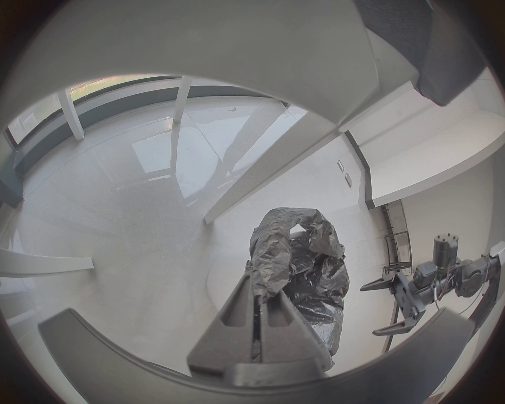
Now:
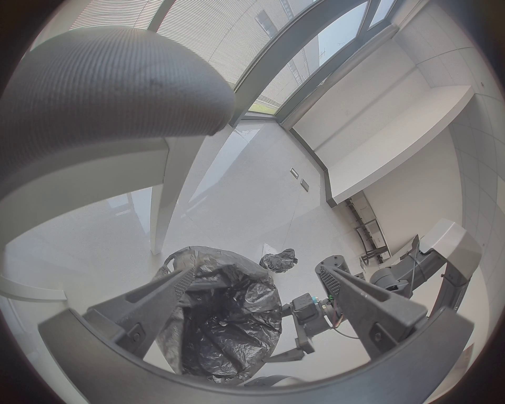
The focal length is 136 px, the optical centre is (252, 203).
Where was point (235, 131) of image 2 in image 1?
[288, 110]
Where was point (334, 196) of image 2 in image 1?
[375, 197]
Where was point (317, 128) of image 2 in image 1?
[365, 122]
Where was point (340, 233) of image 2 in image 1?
[371, 237]
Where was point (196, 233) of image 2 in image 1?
[252, 210]
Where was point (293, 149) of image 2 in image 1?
[340, 139]
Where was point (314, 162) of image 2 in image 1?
[357, 157]
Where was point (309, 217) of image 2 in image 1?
[350, 214]
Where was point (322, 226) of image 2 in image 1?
[358, 225]
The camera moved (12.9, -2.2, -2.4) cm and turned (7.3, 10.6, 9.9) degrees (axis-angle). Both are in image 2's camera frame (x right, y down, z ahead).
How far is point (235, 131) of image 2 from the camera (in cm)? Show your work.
Match in image 1: (288, 110)
Lens distortion: too large to triangulate
Depth ~ 104.6 cm
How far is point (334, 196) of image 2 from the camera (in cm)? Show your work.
Match in image 1: (375, 197)
Lens distortion: too large to triangulate
Depth ~ 152.2 cm
